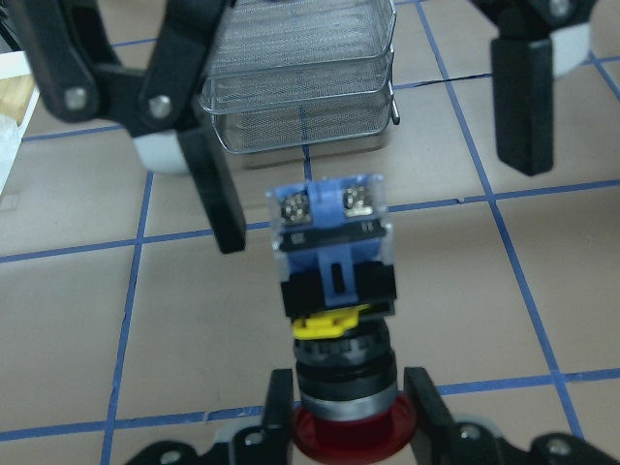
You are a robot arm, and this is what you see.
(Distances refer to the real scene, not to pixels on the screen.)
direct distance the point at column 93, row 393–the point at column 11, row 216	33.0 centimetres
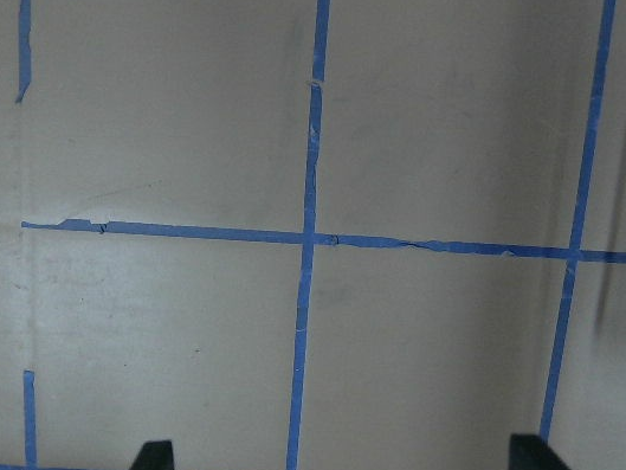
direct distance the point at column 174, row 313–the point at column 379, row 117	24.9 centimetres
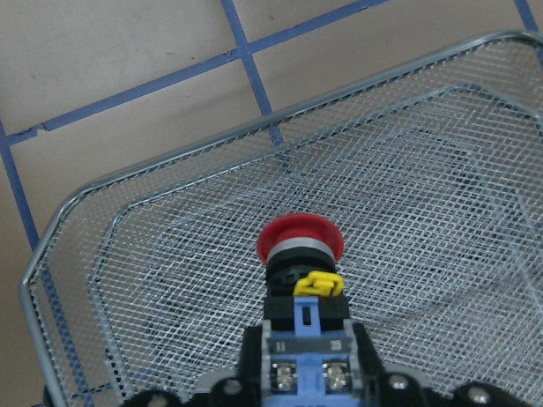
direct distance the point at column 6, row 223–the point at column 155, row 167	22.4 centimetres
